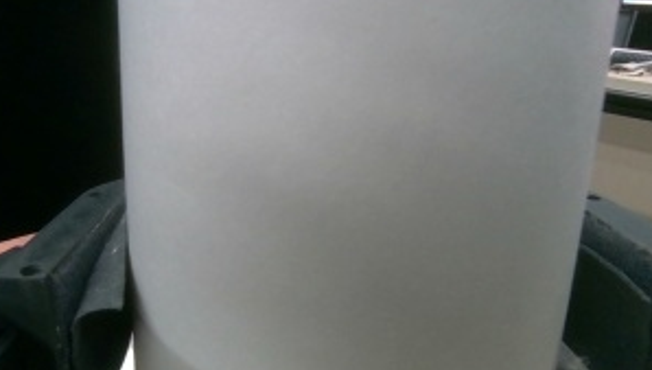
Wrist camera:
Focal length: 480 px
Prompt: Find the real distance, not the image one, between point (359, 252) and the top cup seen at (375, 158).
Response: 1.1 cm

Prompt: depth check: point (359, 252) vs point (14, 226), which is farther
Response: point (14, 226)

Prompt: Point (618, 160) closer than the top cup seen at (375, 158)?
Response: no

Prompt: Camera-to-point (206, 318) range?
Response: 6.2 cm

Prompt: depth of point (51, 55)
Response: 103.9 cm

